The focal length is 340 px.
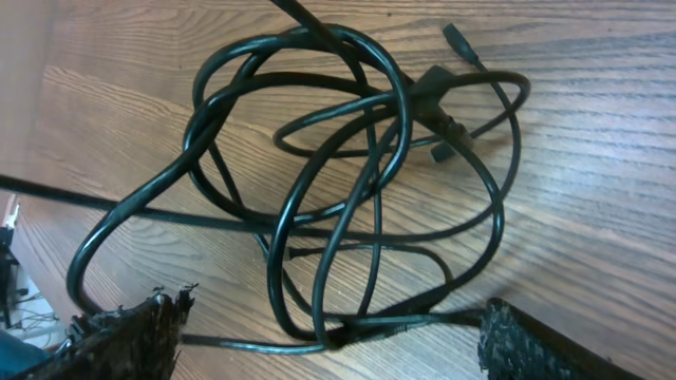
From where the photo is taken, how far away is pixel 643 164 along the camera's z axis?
7.63 inches

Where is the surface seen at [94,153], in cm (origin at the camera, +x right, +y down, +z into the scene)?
(-40.7, -5.9, 57.5)

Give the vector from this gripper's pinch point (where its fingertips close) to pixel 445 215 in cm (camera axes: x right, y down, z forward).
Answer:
(8.1, -1.5, 15.8)

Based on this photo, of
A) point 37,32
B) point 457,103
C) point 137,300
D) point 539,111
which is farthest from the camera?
point 37,32

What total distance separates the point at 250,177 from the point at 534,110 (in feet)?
0.87

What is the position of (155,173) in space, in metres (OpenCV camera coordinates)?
(-0.246, -0.020, 0.468)

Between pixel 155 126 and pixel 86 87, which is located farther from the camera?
pixel 86 87

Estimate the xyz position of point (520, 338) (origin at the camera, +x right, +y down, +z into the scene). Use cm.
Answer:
(4.2, 3.4, 7.7)

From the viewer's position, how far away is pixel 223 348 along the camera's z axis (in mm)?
373

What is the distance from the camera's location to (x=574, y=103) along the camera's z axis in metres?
0.21

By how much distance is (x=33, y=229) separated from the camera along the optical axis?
0.71 m

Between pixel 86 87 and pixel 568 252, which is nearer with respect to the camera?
pixel 568 252

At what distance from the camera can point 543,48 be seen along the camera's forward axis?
224 millimetres

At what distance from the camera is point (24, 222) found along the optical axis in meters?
0.74

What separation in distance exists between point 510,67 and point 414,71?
70 millimetres

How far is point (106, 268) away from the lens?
1.732ft

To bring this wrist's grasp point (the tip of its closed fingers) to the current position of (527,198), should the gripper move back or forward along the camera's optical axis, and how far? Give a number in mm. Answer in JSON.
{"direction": "forward", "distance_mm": 129}

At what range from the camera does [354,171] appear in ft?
0.97

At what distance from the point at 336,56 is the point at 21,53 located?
77.9 cm

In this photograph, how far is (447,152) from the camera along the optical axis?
0.25 metres

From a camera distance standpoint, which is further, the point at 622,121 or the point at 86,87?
the point at 86,87

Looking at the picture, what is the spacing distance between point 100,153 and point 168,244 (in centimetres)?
24.6

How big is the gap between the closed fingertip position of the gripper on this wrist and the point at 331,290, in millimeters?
215

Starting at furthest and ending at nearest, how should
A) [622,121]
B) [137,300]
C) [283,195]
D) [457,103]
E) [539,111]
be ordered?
[137,300], [283,195], [457,103], [539,111], [622,121]

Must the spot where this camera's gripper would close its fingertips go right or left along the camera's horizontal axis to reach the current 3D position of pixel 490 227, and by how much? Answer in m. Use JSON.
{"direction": "right", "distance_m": 0.107}

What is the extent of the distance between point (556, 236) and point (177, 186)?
0.41 meters

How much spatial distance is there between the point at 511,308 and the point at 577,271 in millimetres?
163
